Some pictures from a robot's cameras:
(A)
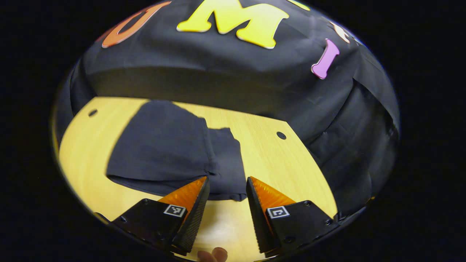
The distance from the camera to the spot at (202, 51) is twenty-seven centimetres.
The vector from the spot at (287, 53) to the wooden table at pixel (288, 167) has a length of forty-eight centimetres.
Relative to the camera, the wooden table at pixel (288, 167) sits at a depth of thirty-seven centimetres.
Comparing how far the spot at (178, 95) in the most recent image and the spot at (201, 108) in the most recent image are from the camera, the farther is the spot at (201, 108) in the most recent image.
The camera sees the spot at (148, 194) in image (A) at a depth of fifteen centimetres.
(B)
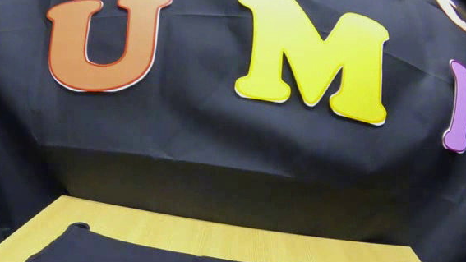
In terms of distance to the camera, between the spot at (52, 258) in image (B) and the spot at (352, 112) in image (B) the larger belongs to the spot at (352, 112) in image (B).
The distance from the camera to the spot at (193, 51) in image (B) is fifty-four centimetres.
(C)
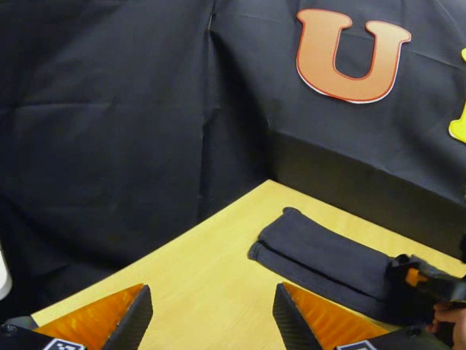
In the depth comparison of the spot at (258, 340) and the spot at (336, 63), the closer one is the spot at (258, 340).
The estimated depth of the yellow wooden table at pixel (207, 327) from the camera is thirty-six centimetres.
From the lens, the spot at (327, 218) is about sixty-seven centimetres away.
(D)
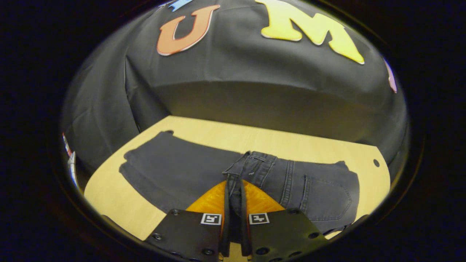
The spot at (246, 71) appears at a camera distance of thirty-three centimetres.
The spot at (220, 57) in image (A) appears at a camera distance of twenty-nine centimetres.
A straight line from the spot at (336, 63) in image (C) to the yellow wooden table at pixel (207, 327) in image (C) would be seventy-five centimetres long.
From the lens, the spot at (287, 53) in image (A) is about thirty centimetres away.
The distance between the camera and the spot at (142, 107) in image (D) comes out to fifty-eight centimetres.
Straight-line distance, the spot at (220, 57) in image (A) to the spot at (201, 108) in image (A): twenty-four centimetres.
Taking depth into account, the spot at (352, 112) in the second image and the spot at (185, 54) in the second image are thirty-eight centimetres apart.
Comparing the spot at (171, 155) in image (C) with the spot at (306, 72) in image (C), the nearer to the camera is the spot at (306, 72) in image (C).
